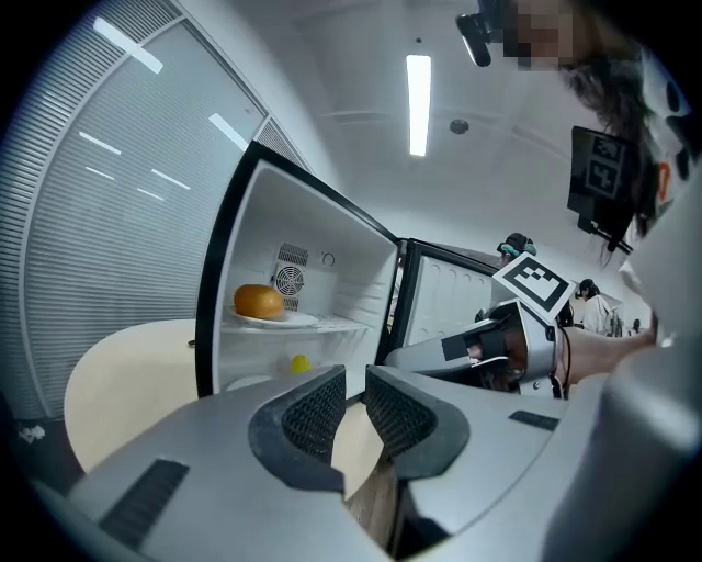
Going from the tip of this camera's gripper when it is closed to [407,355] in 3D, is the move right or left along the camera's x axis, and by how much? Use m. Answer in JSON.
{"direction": "right", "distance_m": 0.039}

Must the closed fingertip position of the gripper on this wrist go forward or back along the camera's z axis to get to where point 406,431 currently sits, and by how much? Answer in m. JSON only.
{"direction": "back", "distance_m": 0.046}

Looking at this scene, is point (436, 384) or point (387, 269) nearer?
point (436, 384)

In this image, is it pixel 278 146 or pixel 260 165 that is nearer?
pixel 260 165

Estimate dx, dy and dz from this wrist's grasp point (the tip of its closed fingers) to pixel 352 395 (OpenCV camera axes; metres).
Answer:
(-0.006, 0.237, 0.263)

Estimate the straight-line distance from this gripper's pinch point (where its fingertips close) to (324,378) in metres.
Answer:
0.033

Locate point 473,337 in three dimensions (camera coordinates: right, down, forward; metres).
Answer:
(0.101, 0.046, 0.116)

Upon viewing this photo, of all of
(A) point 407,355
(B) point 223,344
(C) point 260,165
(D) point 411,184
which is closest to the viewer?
(A) point 407,355

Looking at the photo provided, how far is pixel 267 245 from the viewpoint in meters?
0.383

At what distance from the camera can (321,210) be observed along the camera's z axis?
28.8 cm

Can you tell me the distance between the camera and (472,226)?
2.358 meters

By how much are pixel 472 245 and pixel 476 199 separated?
33.49 inches

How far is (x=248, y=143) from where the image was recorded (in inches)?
6.14

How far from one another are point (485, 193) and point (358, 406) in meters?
3.521

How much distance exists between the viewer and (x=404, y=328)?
39.6cm

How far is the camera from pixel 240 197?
166mm

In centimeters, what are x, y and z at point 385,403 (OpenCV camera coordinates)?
(1.9, 7.1, 8.3)

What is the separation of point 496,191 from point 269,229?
3597 mm

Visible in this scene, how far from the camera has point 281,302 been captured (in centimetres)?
29.4

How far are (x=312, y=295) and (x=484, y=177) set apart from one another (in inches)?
142.39

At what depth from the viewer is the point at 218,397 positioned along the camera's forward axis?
0.055m

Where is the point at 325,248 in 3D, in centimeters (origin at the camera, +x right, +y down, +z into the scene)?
(-8.4, -10.5, 51.0)

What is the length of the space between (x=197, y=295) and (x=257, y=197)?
0.191m

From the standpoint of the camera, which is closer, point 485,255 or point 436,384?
point 436,384

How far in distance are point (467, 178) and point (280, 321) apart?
141.83 inches

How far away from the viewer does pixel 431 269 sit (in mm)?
413

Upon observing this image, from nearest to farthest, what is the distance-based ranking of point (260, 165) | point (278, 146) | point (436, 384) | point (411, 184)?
point (436, 384) → point (260, 165) → point (278, 146) → point (411, 184)
